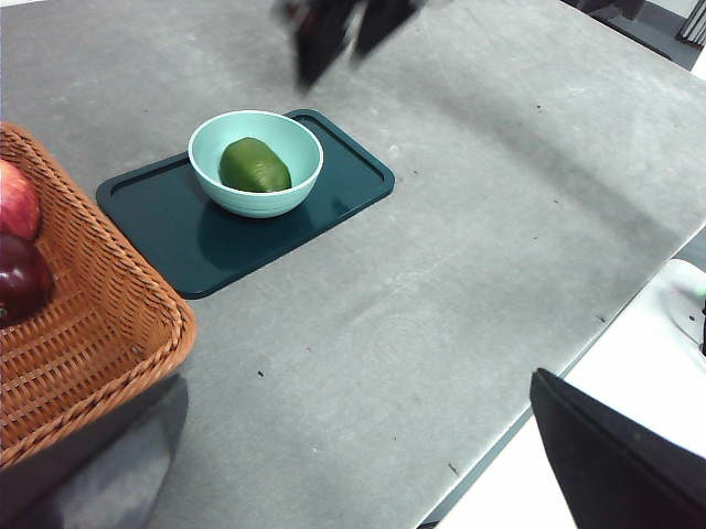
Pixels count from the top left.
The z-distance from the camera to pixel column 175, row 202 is 48cm.
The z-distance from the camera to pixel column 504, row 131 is 64cm.
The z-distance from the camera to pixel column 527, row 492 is 36cm.
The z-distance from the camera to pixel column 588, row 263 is 51cm.
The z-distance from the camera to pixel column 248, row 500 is 33cm.
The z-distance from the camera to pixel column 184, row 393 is 12cm.
